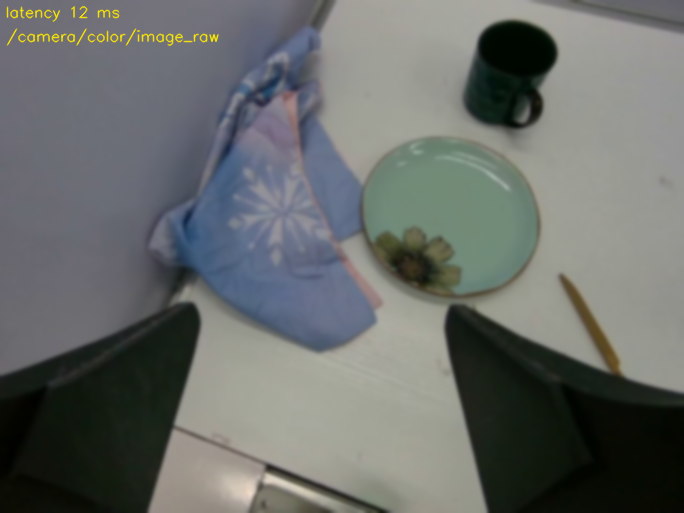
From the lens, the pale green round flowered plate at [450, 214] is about 47.9 centimeters away.
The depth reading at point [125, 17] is 31.2 centimeters.
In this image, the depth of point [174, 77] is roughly 38.6 centimeters.
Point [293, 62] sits 49.5 centimeters from the camera.
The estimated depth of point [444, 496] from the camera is 37.7 centimeters.
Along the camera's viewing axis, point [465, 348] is 12.7 centimeters out.
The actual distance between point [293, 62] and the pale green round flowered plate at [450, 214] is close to 25.9 centimeters.
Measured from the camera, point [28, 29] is 24.8 centimeters away.
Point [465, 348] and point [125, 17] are 34.5 centimeters apart.
